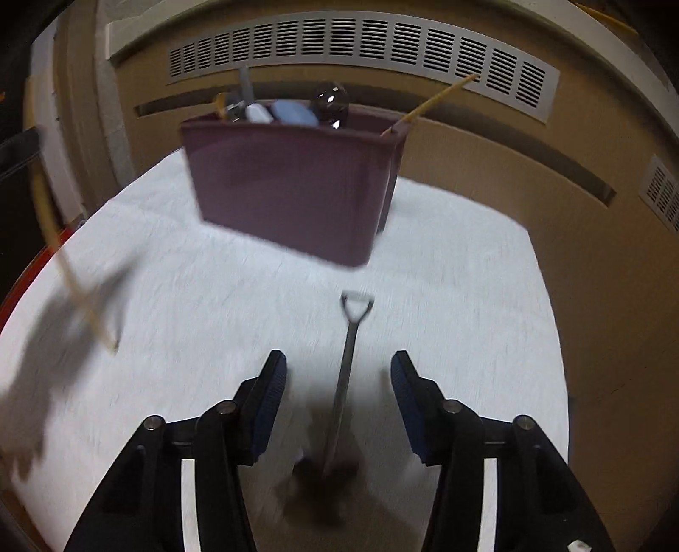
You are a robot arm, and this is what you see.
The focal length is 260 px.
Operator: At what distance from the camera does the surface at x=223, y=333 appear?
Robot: Around 16.0 cm.
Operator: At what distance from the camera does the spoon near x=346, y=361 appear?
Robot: Around 15.5 cm.
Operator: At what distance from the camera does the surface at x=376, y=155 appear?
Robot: Around 13.4 cm.
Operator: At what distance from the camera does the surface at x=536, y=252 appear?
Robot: Around 30.8 cm.
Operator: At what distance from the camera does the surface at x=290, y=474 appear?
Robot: Around 10.9 cm.
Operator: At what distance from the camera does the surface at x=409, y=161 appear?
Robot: Around 30.1 cm.
